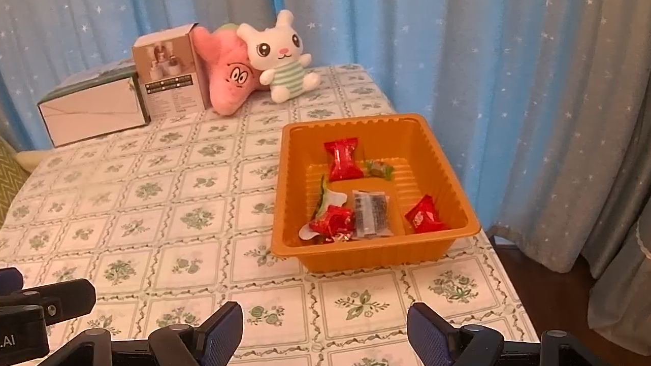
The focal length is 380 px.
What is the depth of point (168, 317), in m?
0.399
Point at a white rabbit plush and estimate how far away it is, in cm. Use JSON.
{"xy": [273, 49], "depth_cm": 71.7}
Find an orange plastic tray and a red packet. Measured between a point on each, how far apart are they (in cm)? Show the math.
Orange plastic tray: pixel (403, 141), depth ≈ 57.9 cm
Red packet: pixel (344, 166), depth ≈ 55.3 cm
Gap across the image ≈ 10.4 cm
Depth gap = 57.9 - 55.3 = 2.6 cm
Total distance = √(gap across the image² + depth gap²) = √(10.4² + 2.6²) = 10.7 cm
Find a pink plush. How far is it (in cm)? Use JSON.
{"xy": [231, 77], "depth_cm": 75.7}
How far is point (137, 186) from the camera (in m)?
0.600
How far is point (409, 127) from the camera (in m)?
0.568
